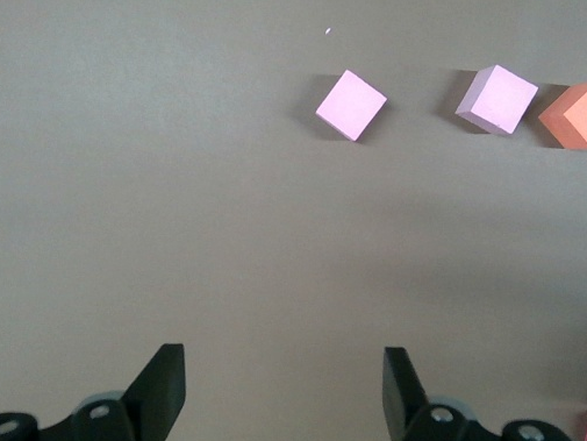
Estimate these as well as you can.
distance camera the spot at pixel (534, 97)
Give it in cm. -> 58.6
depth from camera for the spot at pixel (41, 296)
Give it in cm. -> 65.2
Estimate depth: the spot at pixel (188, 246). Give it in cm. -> 63.3
